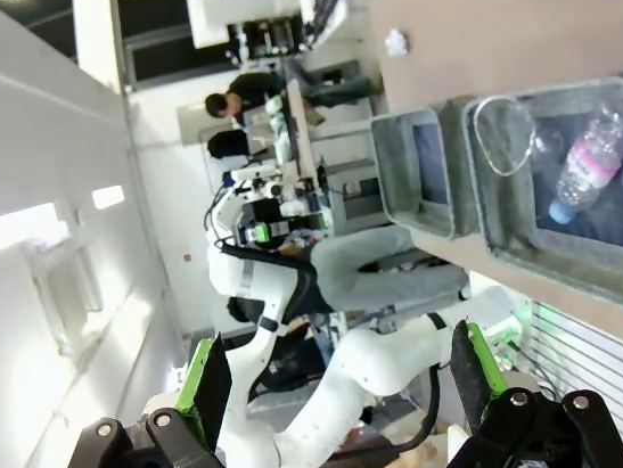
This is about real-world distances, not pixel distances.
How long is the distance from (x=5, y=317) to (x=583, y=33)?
2594 millimetres

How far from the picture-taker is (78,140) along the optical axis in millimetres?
3753

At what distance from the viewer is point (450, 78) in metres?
0.66

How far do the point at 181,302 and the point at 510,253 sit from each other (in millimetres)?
6525

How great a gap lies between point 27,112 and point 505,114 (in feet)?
11.04

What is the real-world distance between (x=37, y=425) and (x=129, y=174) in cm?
456.0

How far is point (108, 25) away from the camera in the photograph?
17.296ft

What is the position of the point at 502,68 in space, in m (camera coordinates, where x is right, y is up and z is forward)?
(0.273, 0.237, 0.524)

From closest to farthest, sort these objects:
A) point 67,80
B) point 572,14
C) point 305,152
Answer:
point 572,14 < point 305,152 < point 67,80

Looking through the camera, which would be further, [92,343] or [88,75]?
[88,75]

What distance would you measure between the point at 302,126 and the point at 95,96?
12.334 feet

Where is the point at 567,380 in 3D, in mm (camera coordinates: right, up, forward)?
(516, -300, 698)

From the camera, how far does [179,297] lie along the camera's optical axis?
21.313 feet

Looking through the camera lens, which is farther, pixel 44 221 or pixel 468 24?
pixel 44 221

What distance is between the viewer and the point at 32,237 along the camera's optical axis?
2426 millimetres

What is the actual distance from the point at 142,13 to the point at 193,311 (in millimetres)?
4959

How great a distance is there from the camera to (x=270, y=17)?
202.56 inches

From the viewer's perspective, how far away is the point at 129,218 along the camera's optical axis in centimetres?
520.6

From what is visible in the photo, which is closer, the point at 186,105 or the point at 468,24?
the point at 468,24

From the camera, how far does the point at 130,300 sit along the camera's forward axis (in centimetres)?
441.0

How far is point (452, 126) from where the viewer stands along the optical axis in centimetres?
59.6

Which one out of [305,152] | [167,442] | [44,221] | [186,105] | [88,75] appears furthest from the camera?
[186,105]

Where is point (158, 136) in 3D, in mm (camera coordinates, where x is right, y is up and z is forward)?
(-2414, 1535, 6175)
